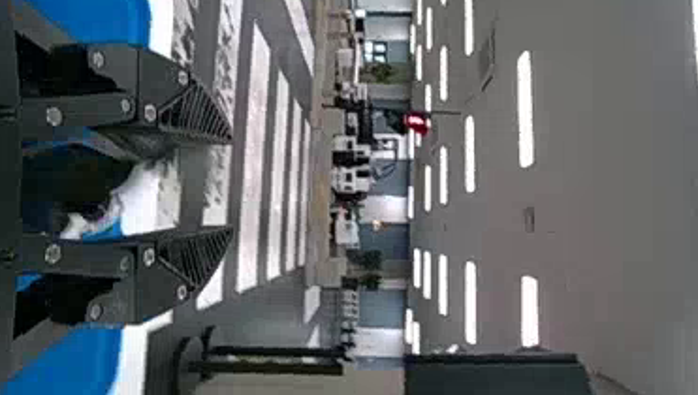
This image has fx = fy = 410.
From the lens, the point at (x=411, y=53) is about 10.56 m away.
The estimated depth of the point at (x=604, y=14) from the camera is 2.79 m.
The range from the camera to the point at (x=619, y=166) is 2.64 m.
The distance from the camera to the point at (x=326, y=245) is 6.57 m.
